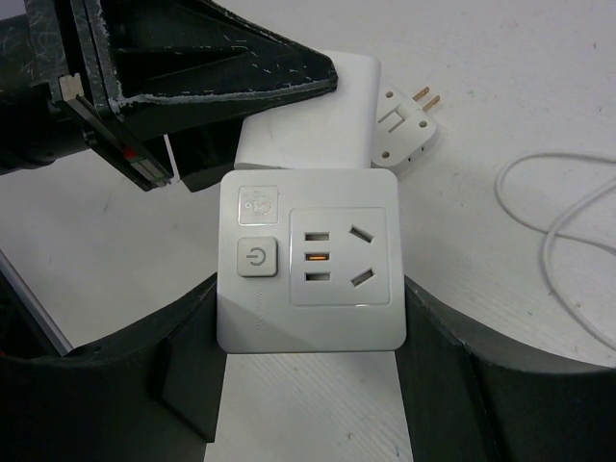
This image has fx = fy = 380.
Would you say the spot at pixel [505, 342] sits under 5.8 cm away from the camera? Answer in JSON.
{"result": false}

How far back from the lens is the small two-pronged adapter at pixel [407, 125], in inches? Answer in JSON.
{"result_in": 11.2}

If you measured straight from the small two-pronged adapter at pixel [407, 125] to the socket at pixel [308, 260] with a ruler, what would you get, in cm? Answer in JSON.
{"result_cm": 20.4}

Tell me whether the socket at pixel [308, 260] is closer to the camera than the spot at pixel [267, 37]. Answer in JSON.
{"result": true}

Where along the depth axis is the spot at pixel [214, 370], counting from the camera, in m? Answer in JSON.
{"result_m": 0.116}

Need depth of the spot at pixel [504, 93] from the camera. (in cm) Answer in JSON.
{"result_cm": 28.4}

